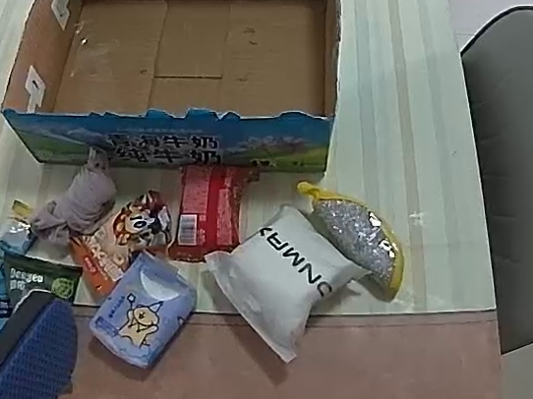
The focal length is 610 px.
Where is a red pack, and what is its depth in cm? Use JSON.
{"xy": [211, 208], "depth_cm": 58.9}
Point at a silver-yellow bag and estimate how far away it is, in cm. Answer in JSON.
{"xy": [359, 235], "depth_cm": 57.1}
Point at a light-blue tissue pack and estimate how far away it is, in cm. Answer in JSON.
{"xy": [143, 309], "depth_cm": 53.3}
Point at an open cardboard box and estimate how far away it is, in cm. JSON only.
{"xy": [177, 135], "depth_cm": 57.7}
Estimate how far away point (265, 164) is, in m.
0.63
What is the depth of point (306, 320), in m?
0.52
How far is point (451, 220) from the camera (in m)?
0.63
